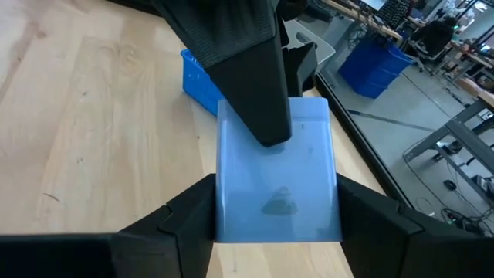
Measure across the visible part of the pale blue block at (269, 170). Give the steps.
Real size: about 4.2 cm
Edges: (216, 171), (334, 169)
Size in the image = sqrt((334 - 216)^2 + (171 - 169)^2) = 118 px
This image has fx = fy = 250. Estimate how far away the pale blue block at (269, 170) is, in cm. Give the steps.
Distance from the camera = focal length * real size / size in the image = 250 * 4.2 / 118 = 8.9 cm
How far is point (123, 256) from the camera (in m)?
0.039
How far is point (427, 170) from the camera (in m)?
2.531
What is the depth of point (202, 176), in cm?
27.0
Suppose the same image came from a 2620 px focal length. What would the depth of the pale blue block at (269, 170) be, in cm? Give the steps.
Distance from the camera = focal length * real size / size in the image = 2620 * 4.2 / 118 = 93.3 cm
